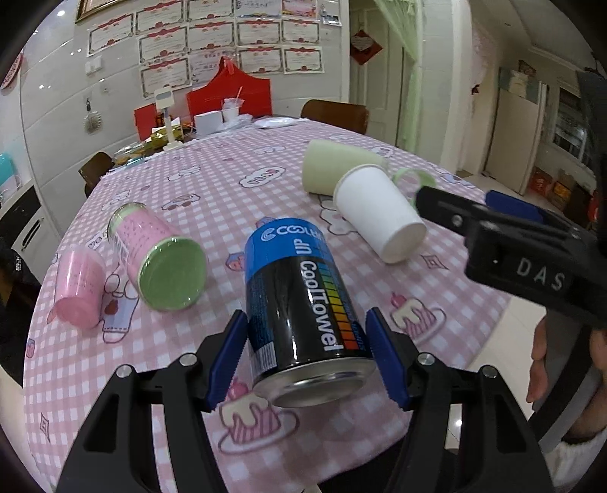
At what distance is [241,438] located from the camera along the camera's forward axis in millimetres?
107

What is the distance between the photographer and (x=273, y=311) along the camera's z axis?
0.108 meters

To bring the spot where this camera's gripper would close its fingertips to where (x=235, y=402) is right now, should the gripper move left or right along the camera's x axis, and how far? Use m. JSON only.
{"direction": "left", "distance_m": 0.045}

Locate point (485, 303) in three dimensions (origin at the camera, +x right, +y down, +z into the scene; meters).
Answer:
(0.175, 0.049, 0.173)

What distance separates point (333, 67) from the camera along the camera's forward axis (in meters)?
1.184

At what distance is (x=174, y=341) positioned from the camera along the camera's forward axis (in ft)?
0.515

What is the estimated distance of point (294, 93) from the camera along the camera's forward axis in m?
1.202

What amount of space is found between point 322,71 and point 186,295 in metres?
1.587

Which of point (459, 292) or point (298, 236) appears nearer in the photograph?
point (298, 236)

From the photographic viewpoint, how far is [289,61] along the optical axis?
104.9cm

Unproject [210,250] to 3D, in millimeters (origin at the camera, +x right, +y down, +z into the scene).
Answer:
(-104, -3, 242)

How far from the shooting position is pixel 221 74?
791 mm

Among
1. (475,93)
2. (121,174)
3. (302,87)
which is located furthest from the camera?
(475,93)

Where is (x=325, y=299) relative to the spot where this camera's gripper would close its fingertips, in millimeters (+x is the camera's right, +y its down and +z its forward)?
(10, -13, -20)

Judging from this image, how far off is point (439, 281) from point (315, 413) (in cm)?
16.4

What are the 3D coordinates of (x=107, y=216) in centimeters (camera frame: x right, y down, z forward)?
(-37.8, -7.1, 32.5)

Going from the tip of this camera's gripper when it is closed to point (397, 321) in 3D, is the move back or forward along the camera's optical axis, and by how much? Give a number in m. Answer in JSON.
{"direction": "forward", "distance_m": 0.040}

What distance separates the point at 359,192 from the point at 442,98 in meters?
2.185

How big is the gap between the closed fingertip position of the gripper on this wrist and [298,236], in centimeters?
4.8

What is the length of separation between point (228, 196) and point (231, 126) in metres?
0.555

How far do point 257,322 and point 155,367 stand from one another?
0.111m

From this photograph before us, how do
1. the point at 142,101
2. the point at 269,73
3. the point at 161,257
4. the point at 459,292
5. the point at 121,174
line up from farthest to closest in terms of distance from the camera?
the point at 269,73, the point at 142,101, the point at 121,174, the point at 459,292, the point at 161,257

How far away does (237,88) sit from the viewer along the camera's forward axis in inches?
34.15

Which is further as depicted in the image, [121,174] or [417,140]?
[417,140]

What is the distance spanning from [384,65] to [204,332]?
2.483 m

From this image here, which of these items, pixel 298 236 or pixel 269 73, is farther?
pixel 269 73

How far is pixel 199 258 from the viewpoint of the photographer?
177 millimetres
